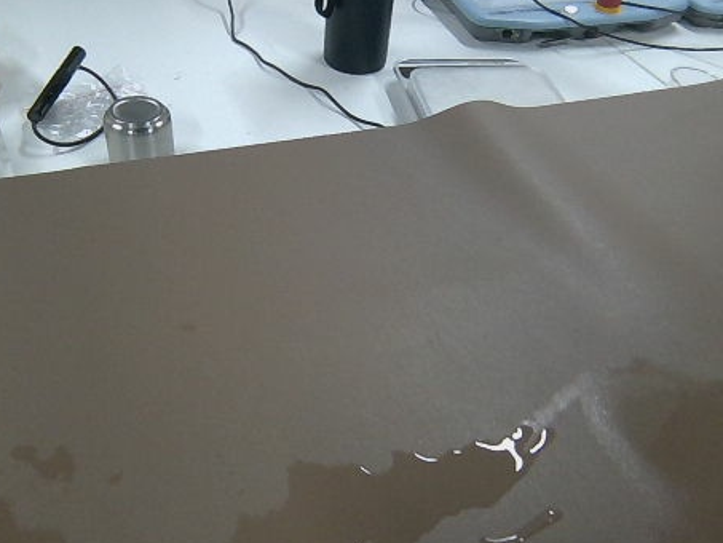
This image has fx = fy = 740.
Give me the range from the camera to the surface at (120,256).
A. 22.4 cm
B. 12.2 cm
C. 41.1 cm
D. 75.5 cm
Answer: C
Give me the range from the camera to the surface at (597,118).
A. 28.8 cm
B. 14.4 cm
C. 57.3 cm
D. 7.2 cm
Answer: C
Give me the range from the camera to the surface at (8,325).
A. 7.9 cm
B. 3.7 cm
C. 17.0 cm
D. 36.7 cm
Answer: D
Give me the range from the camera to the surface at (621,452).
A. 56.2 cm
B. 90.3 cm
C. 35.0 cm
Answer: C
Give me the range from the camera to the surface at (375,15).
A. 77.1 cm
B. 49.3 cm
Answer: A
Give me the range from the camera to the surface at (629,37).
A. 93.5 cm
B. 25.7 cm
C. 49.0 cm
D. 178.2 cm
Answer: A
